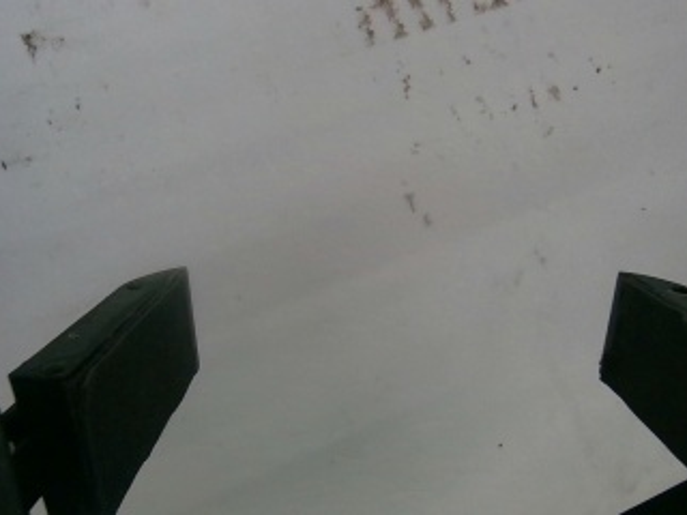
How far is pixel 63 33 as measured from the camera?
16.1 centimetres

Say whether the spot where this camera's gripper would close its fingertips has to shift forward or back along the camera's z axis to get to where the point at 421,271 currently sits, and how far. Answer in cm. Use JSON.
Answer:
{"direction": "forward", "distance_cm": 7.1}

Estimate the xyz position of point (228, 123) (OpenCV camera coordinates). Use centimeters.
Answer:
(-4.2, -4.9, 17.1)

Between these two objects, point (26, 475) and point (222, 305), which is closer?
point (26, 475)

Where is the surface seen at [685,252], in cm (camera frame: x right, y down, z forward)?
(15.2, -0.2, 20.3)

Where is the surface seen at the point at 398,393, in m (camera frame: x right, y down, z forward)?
(0.022, 0.054, 0.185)

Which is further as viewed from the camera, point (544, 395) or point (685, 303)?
point (544, 395)

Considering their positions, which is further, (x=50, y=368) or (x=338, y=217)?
(x=338, y=217)

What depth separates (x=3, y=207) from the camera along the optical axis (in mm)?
160

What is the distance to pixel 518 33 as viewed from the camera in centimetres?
18.7

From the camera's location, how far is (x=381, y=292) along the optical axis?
0.598 feet

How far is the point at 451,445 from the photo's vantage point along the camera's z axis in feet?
0.622

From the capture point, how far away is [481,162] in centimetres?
18.6

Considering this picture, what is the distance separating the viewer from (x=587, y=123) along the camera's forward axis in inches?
7.60

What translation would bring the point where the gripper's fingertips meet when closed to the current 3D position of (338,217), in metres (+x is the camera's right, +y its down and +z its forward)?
(-0.013, -0.023, 0.065)

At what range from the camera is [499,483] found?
0.194 meters

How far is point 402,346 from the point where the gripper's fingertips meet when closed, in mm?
77

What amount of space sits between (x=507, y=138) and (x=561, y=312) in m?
0.076

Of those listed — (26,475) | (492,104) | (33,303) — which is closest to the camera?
(26,475)

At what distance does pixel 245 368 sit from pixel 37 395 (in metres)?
0.118

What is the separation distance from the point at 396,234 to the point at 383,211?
0.011 m

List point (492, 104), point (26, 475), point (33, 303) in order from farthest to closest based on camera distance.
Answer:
point (492, 104), point (33, 303), point (26, 475)

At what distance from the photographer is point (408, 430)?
7.34 inches

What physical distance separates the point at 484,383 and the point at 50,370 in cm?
16.5

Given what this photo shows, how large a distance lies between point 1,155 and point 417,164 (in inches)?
5.82

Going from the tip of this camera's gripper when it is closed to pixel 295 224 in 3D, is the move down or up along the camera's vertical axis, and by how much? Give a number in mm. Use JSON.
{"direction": "up", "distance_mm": 20}

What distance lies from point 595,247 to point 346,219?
0.108 meters
